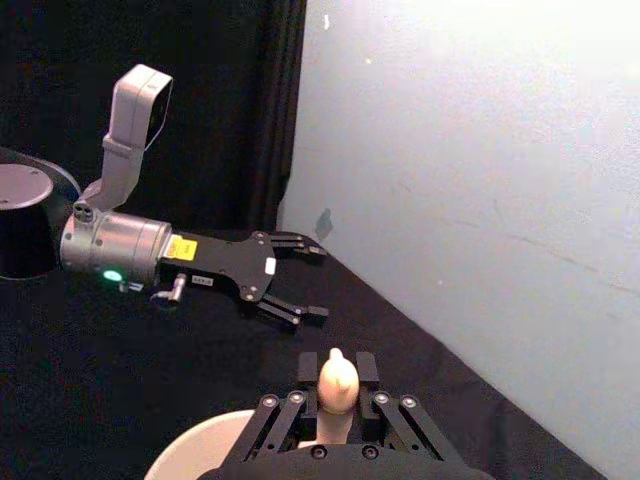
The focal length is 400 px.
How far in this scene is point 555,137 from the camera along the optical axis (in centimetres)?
40.9

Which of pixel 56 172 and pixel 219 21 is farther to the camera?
pixel 219 21

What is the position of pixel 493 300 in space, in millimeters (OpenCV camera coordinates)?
(213, 73, 476)

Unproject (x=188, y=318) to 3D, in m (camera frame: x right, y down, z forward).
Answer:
(-0.163, 0.098, 0.494)

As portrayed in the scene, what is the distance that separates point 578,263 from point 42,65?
93.6cm

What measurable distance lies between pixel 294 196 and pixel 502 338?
2.023 feet

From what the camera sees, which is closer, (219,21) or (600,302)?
(600,302)

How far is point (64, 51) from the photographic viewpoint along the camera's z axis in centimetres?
75.4

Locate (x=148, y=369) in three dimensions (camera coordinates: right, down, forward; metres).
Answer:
(-0.170, 0.130, 0.394)

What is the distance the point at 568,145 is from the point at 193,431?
425 millimetres

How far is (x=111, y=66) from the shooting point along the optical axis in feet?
2.608

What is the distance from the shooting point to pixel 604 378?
370 millimetres

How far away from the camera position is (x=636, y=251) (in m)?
0.347

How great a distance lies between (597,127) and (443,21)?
274 millimetres

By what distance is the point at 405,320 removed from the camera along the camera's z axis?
0.587 metres

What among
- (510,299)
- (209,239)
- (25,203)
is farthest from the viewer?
(510,299)

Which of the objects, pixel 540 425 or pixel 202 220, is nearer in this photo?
pixel 540 425

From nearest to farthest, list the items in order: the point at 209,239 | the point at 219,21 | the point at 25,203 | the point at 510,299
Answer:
the point at 25,203, the point at 209,239, the point at 510,299, the point at 219,21

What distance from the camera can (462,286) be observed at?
518 mm

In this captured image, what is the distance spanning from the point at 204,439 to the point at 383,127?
1.802 ft

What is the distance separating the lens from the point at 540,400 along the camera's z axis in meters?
0.425

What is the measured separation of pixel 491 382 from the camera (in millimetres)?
480

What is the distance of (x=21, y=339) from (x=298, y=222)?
62.2 centimetres
